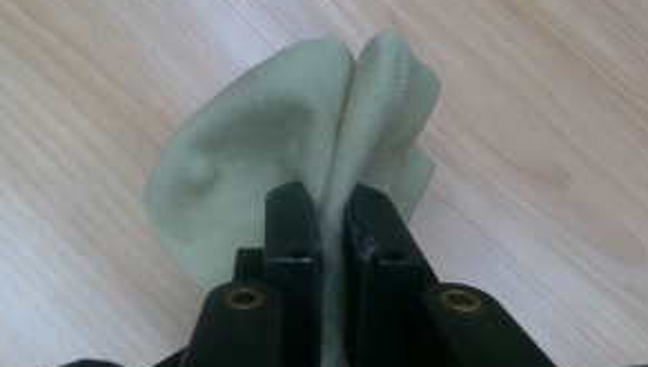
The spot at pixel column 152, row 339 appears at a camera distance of 16 cm.
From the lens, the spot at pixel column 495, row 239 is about 19 cm away.
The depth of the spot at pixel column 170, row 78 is 18 cm.
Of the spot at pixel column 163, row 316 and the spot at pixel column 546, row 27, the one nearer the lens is the spot at pixel column 163, row 316.
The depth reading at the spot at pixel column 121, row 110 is 18 cm.
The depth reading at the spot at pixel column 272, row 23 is 20 cm.
